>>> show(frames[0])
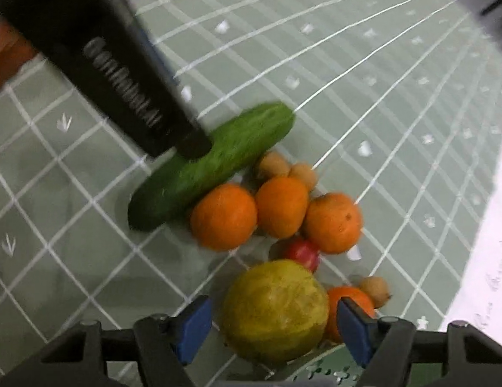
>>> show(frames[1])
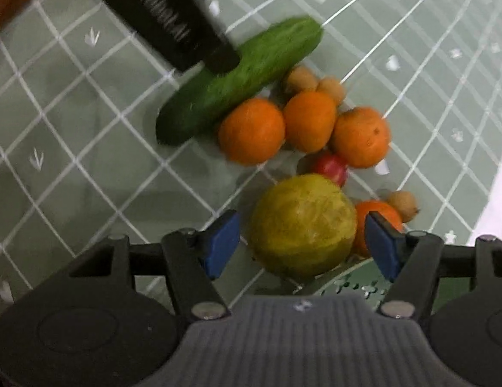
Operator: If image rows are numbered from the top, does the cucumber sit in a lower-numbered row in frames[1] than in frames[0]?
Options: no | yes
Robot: yes
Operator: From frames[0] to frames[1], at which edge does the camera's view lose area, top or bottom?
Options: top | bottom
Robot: top
